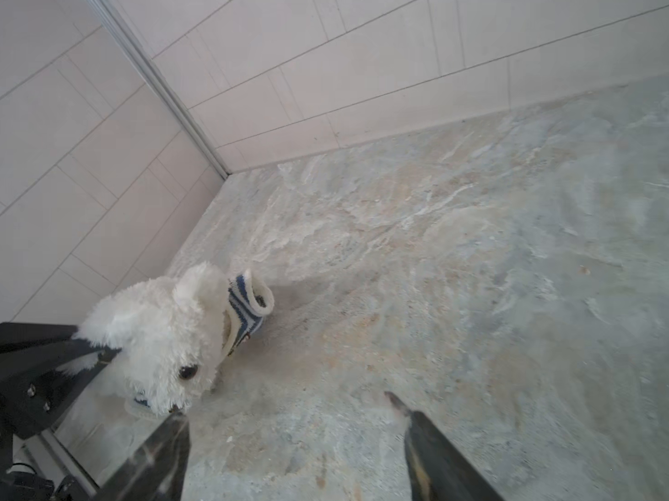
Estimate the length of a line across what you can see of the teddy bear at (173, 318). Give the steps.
True span ≈ 9.5 cm
Edge pixels: (141, 281), (219, 370)
Span in the image = √((219 - 141)² + (370 - 281)²) = 118 px
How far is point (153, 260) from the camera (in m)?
0.821
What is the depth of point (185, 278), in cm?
24.1
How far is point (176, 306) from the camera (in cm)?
22.9
